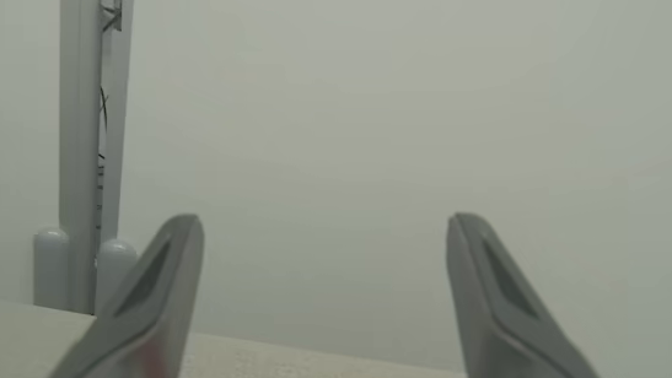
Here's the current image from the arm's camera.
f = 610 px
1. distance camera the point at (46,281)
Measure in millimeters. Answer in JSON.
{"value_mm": 663}
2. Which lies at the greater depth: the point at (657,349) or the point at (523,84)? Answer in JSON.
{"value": "point at (657,349)"}
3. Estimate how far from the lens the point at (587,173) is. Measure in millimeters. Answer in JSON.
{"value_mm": 619}
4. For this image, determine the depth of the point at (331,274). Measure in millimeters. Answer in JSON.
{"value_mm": 670}
